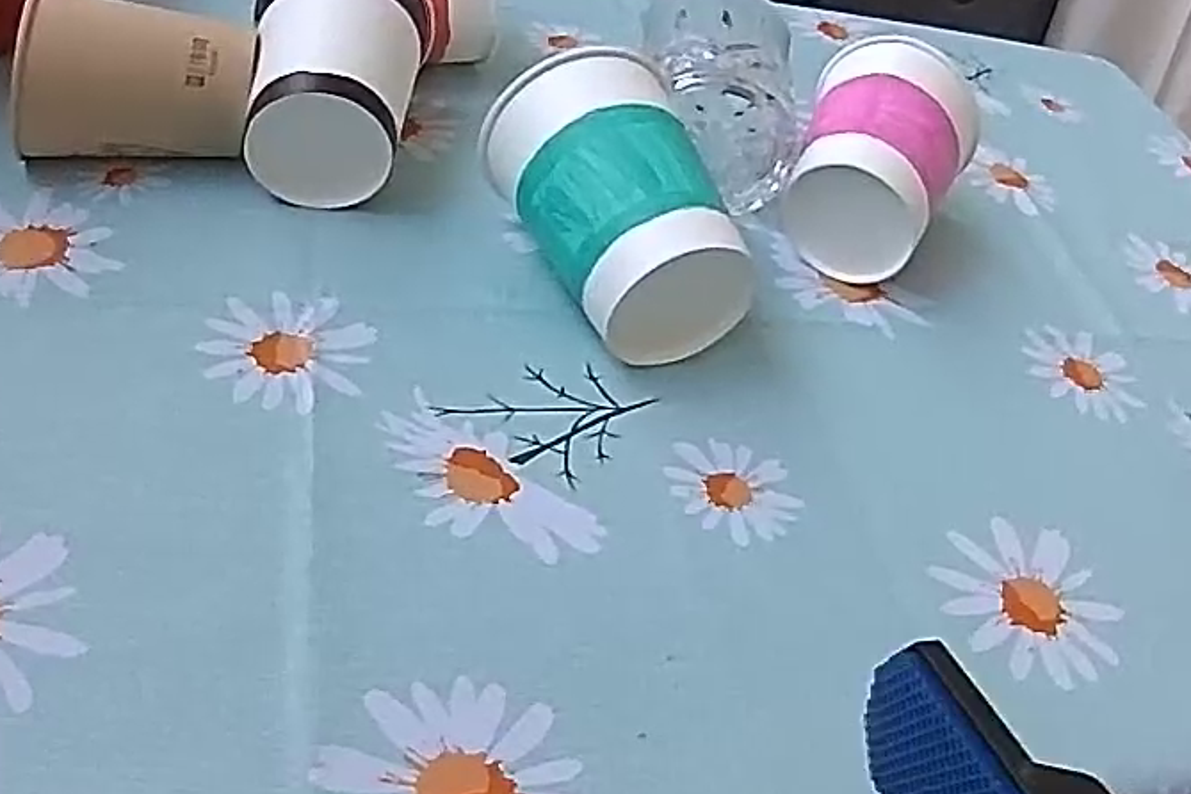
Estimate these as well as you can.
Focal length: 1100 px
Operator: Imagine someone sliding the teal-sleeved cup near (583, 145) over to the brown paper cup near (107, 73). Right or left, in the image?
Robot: Left
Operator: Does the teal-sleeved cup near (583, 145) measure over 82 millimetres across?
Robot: No
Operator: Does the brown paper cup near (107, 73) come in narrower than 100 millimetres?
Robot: Yes
